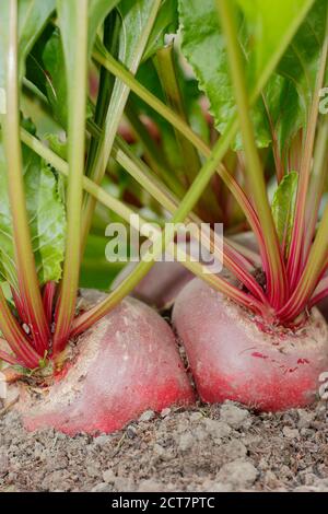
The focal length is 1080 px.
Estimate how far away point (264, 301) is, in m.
0.624
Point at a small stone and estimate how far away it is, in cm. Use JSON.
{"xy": [237, 474], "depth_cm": 54.9}
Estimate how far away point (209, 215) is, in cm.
78.8
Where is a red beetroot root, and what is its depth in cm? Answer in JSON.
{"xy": [114, 375], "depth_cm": 61.2}
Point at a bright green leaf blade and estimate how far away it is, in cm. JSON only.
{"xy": [285, 207], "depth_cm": 61.7}
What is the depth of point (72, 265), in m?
0.589
